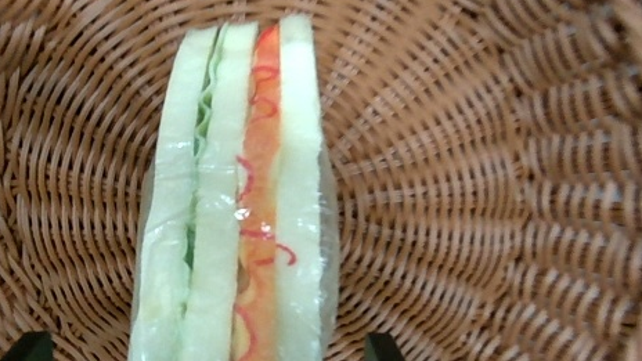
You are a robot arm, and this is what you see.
Q: how far is the basket seen at (x=471, y=108) off the gripper centerline, left or right in inches?
A: Right: 3.8 inches.
Q: Approach-axis distance from fingertips to the basket seen at (x=471, y=108), please. (Unit: inches)
A: 2.2 inches.
Q: Is the sandwich seen at (x=228, y=288) left or right of the gripper, and by how much in inches?
A: Right: 0.2 inches.
Q: Using the camera on my hand, how far up or down is the basket seen at (x=471, y=108) from where I point in inches?
A: Up: 2.7 inches.
